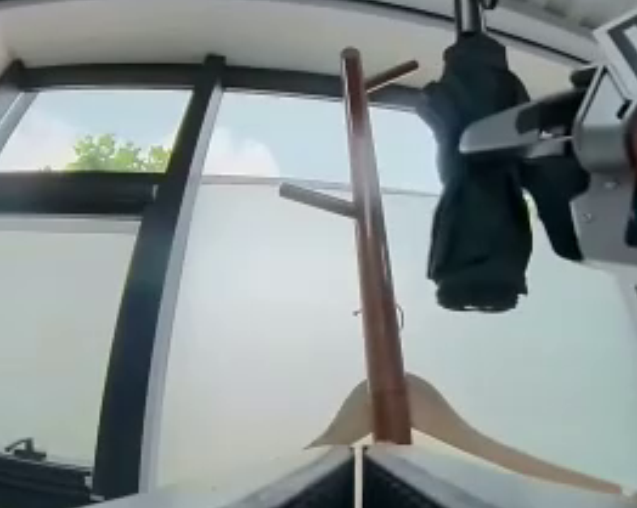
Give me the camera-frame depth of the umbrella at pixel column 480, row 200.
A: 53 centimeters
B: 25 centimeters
B
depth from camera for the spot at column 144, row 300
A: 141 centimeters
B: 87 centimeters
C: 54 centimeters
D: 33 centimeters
B
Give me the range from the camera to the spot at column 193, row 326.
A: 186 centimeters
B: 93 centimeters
B
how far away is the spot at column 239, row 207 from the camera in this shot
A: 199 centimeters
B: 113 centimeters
B
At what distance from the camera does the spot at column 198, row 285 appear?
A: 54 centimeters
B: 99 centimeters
B
